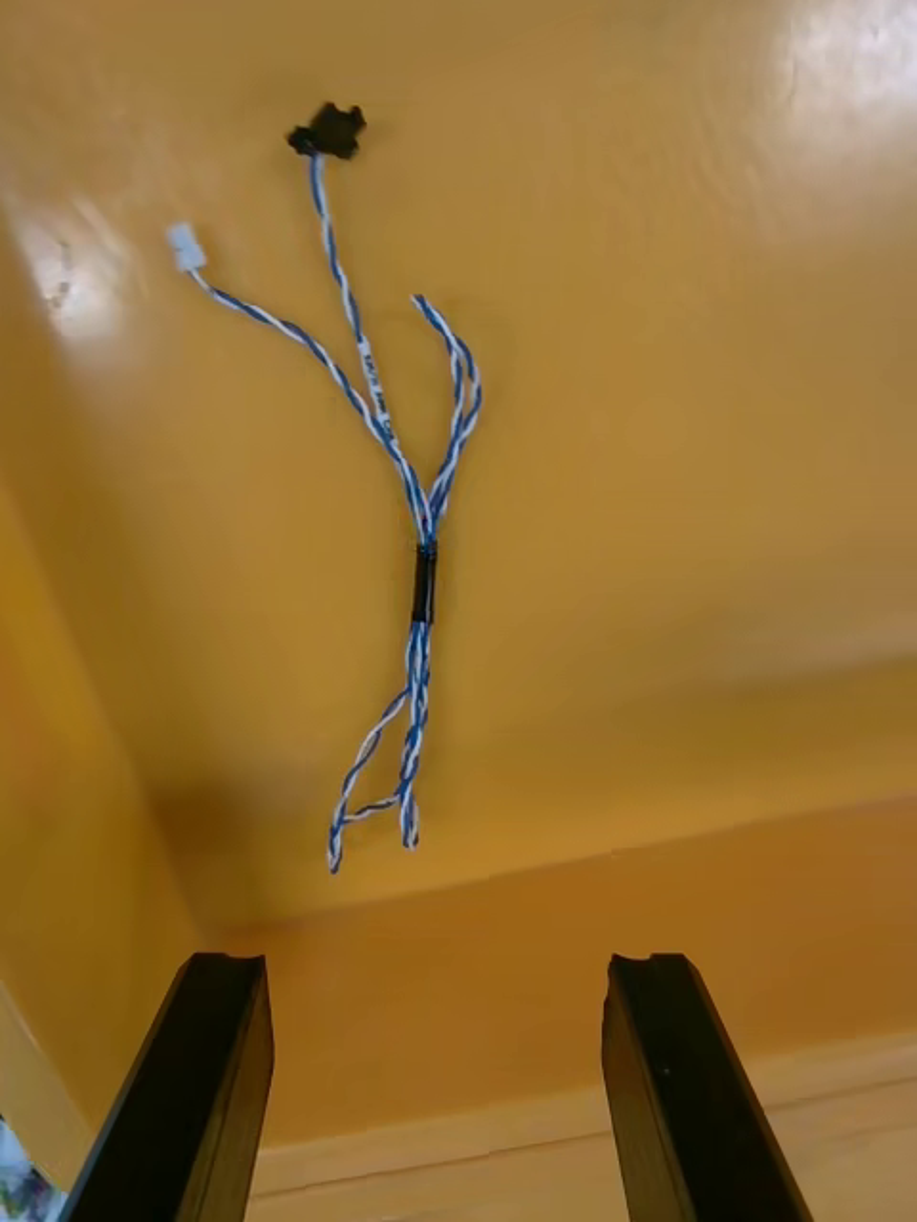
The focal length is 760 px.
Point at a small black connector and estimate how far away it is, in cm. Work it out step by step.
Pixel: (335, 134)
Opposite edges: (295, 128), (358, 132)
Size in pixels = √((358 - 295)² + (132 - 128)²) = 63 px
Real size ≈ 1.2 cm
Depth = focal length × real size / size in pixels = 760 × 1.2 / 63 = 14.5 cm
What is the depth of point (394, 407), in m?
0.17
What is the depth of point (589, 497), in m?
0.18
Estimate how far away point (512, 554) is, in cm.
18.3
